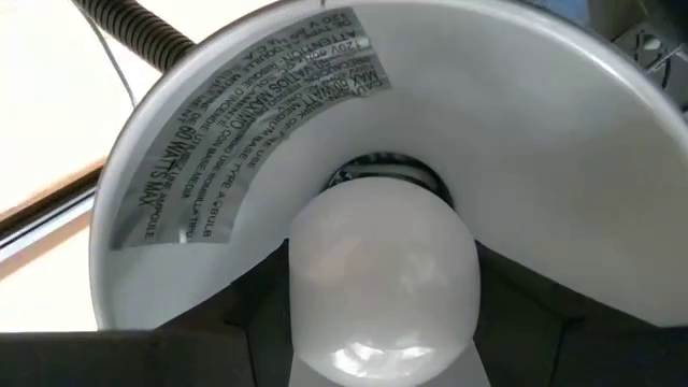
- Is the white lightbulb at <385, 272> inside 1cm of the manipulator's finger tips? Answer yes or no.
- no
